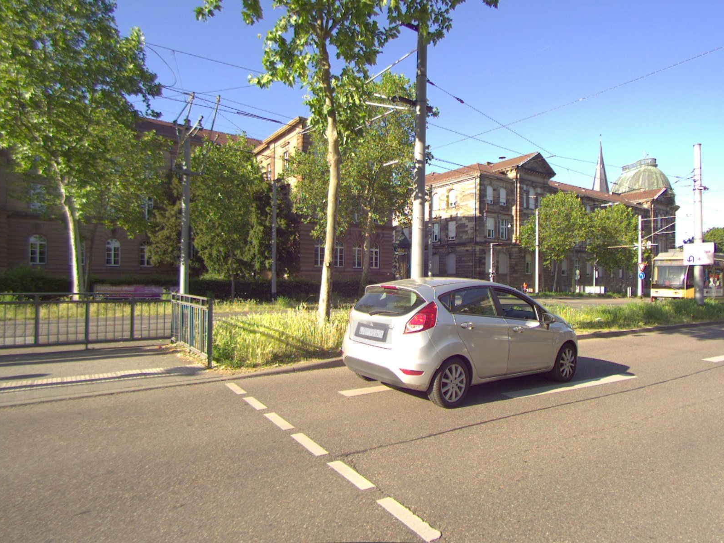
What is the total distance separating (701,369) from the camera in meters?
7.43

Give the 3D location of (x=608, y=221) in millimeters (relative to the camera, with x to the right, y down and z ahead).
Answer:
(33617, -6625, 59721)

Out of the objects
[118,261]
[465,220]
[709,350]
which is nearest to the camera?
[709,350]

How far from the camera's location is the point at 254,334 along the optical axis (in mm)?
7284

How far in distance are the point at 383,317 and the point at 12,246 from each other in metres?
50.0

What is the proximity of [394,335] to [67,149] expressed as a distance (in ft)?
50.0

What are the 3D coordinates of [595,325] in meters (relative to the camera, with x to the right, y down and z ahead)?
(6.84, 1.52, 12.85)

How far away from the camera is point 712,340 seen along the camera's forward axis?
1105cm

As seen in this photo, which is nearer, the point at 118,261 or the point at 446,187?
the point at 118,261

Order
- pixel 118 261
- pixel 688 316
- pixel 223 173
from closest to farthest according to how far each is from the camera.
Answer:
pixel 688 316 < pixel 223 173 < pixel 118 261

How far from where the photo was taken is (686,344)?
406 inches

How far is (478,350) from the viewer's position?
5.32 metres

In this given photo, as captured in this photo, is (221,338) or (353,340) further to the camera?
(221,338)

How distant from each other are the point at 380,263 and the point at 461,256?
16776mm

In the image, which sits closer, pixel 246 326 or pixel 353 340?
pixel 353 340

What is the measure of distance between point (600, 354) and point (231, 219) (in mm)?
23761

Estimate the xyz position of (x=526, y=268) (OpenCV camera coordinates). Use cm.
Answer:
(2342, -43, 6286)

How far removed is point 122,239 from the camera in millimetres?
47366

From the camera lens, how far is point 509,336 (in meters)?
5.72

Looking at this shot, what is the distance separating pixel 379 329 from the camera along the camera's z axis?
4726mm

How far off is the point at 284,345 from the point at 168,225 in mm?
40645

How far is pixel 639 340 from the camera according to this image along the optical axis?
1061 centimetres

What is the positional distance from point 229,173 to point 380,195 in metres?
13.0
